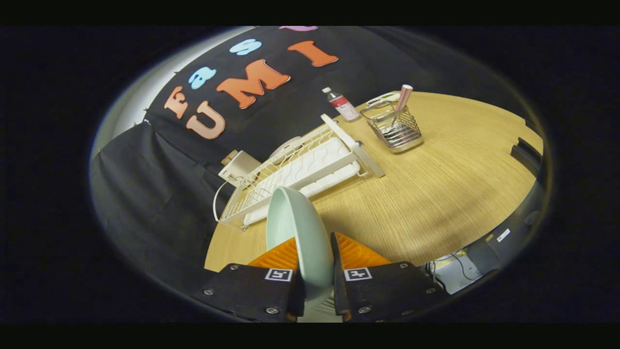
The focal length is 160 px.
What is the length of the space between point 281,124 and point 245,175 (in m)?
0.371

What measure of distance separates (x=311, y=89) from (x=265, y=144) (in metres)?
0.436

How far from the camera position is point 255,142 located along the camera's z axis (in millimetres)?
867

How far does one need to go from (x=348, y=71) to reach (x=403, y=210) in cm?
76.4

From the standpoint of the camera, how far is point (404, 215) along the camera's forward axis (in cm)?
18.7

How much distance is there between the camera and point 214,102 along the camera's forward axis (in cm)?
67.6

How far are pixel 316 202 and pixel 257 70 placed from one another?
2.590 ft

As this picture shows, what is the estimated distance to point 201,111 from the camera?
704 millimetres

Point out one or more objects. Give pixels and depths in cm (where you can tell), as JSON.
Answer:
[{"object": "little bottle", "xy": [341, 104], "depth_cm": 48.2}, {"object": "patterned handle", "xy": [403, 97]}, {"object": "pale green plate", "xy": [298, 232]}, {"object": "wooden counter", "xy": [435, 194], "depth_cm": 17.2}, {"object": "small wire basket", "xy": [395, 128]}, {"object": "white wire dish rack", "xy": [295, 172]}]

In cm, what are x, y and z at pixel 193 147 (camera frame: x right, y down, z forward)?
(-83.9, -26.7, 85.7)

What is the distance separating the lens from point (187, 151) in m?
0.873

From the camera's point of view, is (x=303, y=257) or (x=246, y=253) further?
(x=246, y=253)

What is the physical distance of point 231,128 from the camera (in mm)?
798

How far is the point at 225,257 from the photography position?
429 mm

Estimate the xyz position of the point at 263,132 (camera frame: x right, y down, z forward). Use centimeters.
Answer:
(-28.4, -31.1, 82.4)

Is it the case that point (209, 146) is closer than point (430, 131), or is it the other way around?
point (430, 131)

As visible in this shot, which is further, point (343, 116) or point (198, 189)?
point (198, 189)

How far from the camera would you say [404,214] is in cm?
18.8
